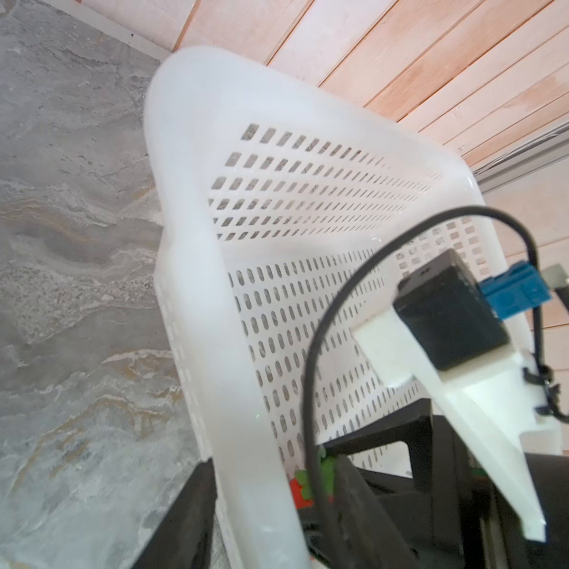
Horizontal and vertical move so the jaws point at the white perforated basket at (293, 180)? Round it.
right 1 cm, up 6 cm
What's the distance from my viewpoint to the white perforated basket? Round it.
19 cm
